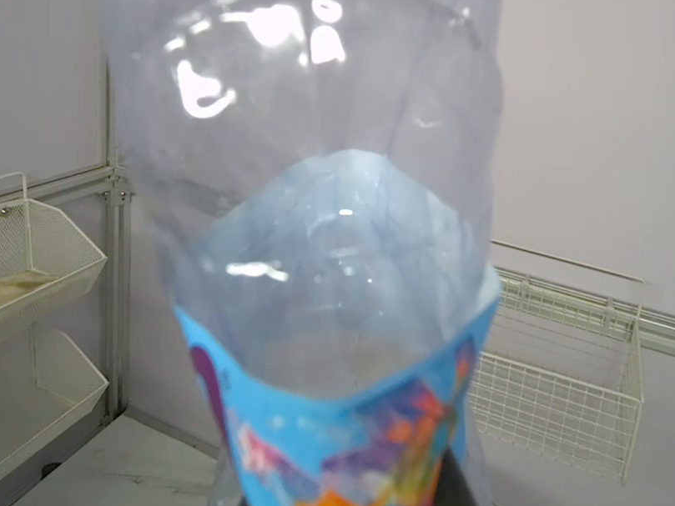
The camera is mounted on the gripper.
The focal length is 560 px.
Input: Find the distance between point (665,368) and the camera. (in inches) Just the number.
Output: 25.3
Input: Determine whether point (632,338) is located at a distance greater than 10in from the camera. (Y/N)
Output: Y
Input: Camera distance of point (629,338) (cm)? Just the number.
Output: 63.3
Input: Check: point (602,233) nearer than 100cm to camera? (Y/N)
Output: Y
